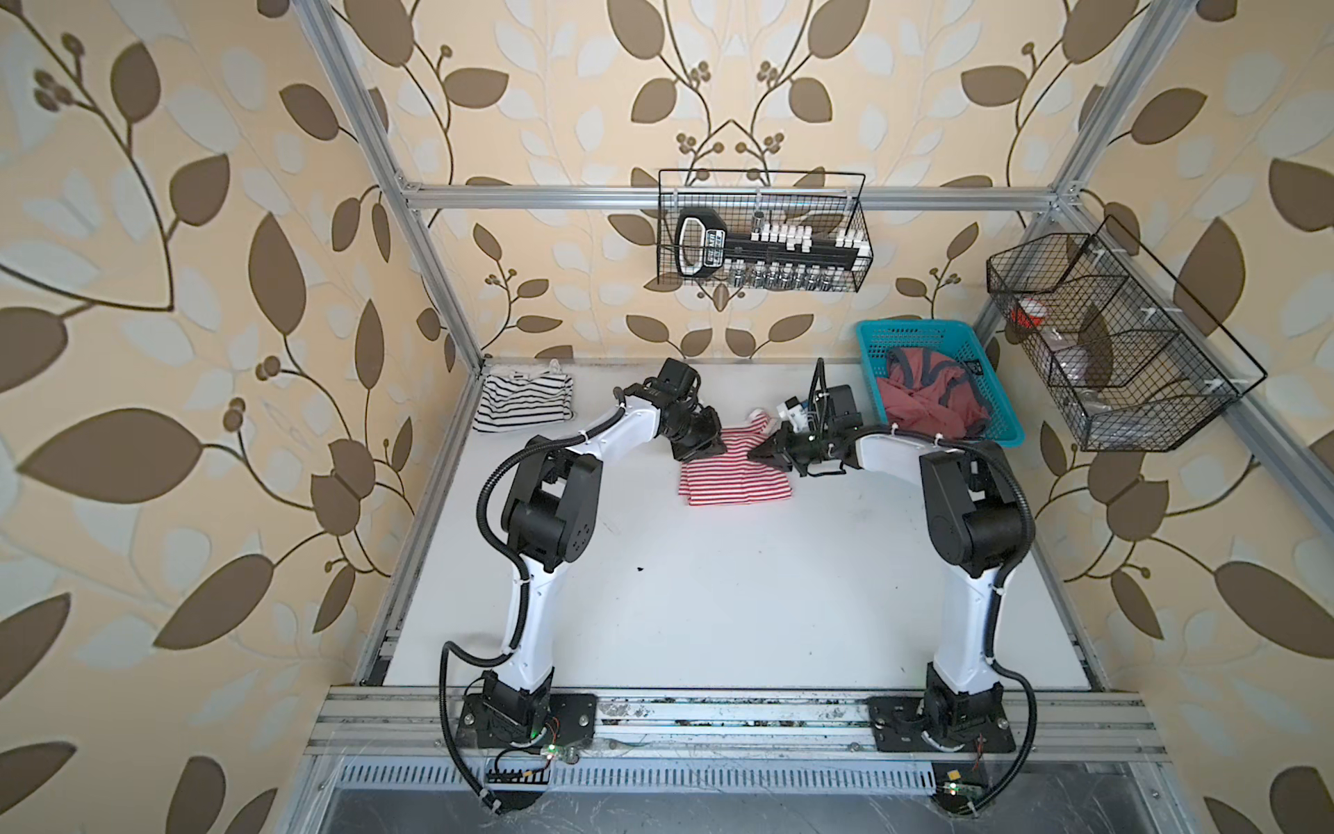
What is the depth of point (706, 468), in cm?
99.5
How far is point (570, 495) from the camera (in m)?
0.57
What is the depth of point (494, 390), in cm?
113.0
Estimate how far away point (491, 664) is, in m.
0.65
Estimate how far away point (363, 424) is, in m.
0.86
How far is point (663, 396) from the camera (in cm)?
76.4
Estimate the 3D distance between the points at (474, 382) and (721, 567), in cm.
76.8
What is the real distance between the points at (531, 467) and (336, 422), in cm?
43.4
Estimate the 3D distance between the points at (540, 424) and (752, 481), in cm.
46.9
